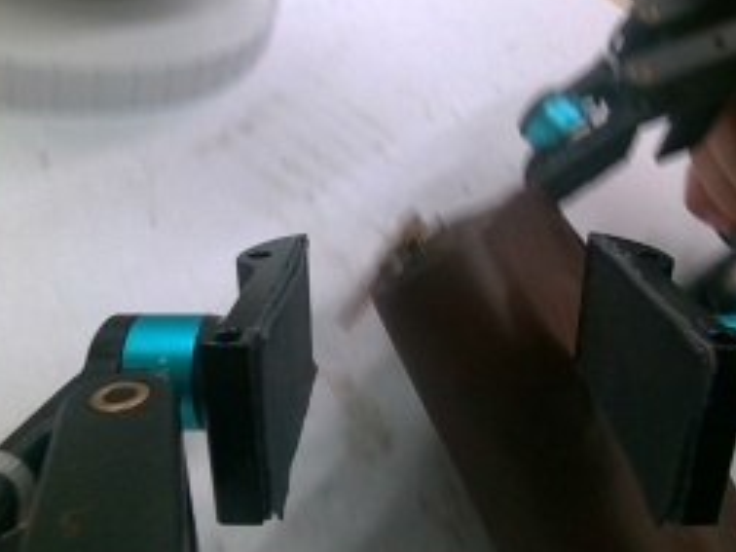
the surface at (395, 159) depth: 0.222 m.
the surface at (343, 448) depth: 0.146 m.
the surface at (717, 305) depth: 0.141 m.
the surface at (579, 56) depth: 0.353 m.
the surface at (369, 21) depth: 0.276 m.
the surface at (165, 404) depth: 0.068 m.
